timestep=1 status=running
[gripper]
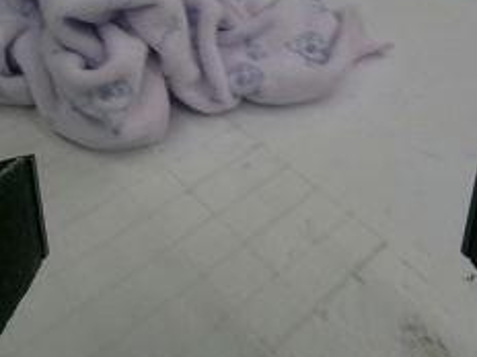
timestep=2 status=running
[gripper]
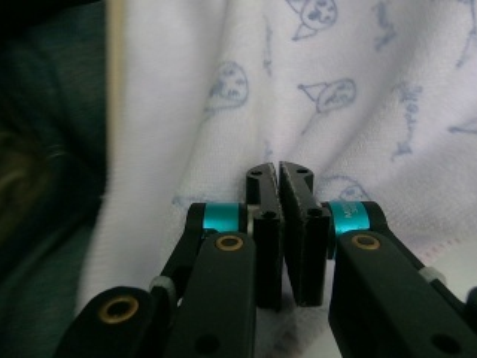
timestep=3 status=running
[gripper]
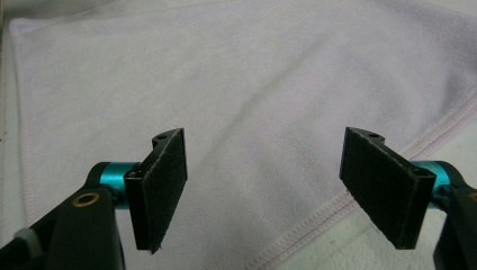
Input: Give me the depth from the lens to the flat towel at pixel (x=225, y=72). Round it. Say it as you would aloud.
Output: Twenty-two centimetres.
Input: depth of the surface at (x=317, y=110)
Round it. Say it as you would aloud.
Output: Eighteen centimetres.
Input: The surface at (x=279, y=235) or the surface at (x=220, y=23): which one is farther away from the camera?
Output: The surface at (x=220, y=23).
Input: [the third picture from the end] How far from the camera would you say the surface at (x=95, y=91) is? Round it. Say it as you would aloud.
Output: Twenty centimetres.
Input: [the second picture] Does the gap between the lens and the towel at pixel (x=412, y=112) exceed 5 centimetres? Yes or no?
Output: Yes.
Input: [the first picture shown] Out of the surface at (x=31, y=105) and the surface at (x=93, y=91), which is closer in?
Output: The surface at (x=93, y=91).
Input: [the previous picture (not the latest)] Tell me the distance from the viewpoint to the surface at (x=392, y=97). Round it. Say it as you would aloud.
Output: Thirteen centimetres.
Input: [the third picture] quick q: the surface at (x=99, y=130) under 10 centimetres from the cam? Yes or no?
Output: No.
